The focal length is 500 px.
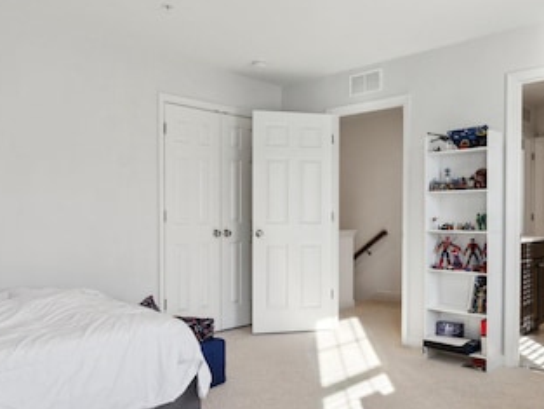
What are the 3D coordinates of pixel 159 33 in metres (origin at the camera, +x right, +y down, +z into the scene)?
(-0.86, -1.29, 3.91)

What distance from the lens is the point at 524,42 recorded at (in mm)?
3717

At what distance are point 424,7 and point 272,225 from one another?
2.29 metres

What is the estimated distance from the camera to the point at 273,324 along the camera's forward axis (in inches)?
186

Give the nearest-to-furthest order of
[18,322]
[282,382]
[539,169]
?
1. [18,322]
2. [282,382]
3. [539,169]

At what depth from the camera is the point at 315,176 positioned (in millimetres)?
4908

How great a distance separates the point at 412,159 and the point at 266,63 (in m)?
1.58

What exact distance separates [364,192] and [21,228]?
15.5ft

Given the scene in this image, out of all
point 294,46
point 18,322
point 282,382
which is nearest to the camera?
point 18,322

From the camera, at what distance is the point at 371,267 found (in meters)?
6.98

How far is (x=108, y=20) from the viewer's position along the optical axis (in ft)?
12.0

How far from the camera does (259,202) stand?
4.75 meters

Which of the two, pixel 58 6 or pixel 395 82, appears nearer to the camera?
pixel 58 6

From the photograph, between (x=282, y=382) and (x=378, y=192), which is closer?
(x=282, y=382)

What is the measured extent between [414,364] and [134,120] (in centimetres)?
296

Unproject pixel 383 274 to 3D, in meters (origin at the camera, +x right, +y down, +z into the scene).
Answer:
(1.55, 0.97, 6.87)

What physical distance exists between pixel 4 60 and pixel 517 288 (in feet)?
13.3

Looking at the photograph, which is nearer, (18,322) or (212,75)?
(18,322)

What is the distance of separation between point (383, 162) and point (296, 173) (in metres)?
2.44

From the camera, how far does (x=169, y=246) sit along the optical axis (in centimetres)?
439

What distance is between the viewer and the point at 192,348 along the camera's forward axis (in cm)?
264

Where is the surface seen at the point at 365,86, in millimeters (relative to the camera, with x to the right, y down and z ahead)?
(879, -1092, 4705)

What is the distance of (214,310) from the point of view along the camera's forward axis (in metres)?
4.74
